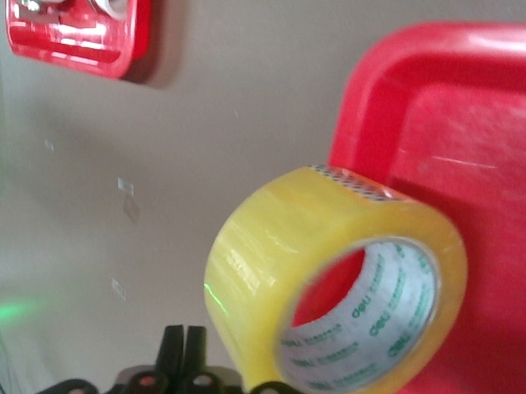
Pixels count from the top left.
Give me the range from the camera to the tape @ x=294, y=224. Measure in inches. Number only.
6.4

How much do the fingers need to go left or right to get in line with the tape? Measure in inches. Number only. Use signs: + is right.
+1.7

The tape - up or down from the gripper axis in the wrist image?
up

